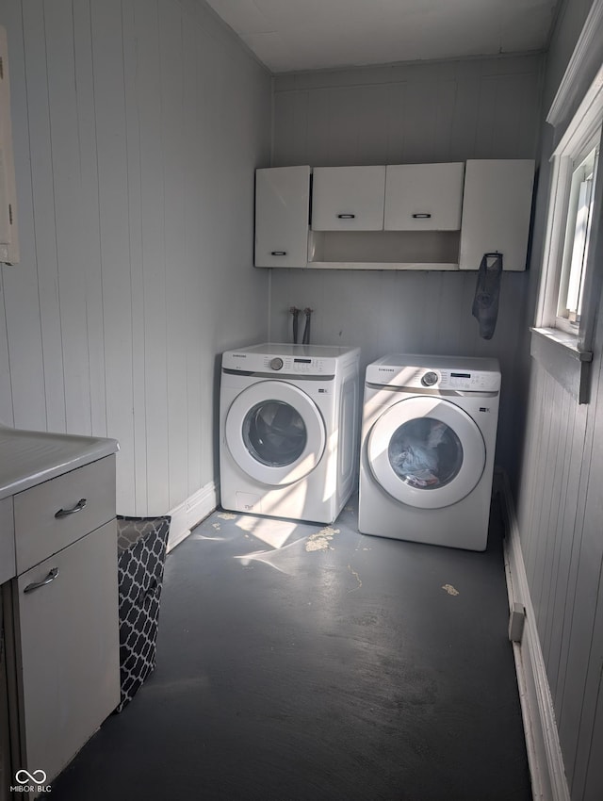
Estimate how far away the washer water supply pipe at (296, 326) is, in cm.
376.2
